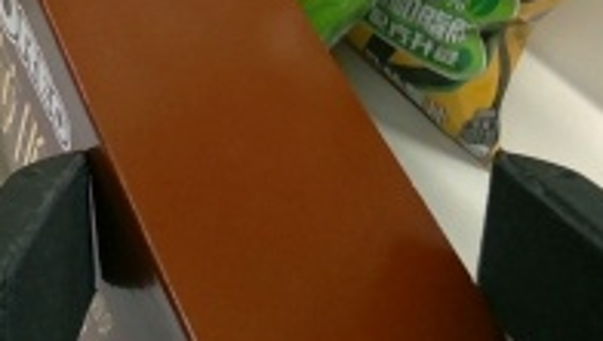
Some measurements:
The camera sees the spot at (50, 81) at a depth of ninety-eight millimetres.
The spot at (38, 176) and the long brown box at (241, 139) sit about twenty-eight millimetres from each other.
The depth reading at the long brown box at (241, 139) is ninety-three millimetres.
